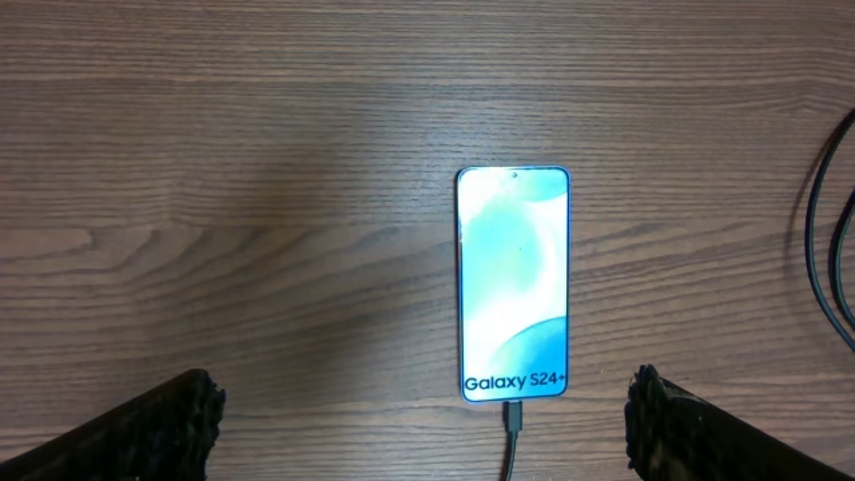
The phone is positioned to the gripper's right.
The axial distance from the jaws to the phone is 7 in.
